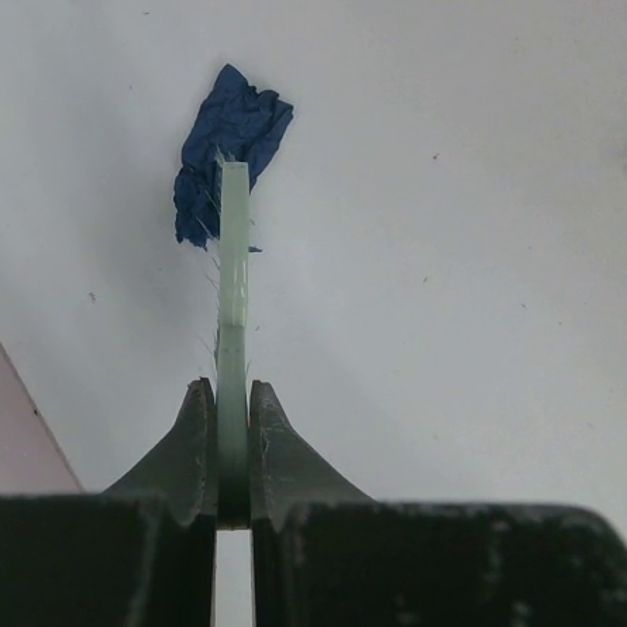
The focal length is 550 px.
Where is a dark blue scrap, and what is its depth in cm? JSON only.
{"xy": [244, 121], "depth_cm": 34.4}
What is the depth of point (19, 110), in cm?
41.7
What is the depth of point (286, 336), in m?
0.37
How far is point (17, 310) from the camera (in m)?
0.45
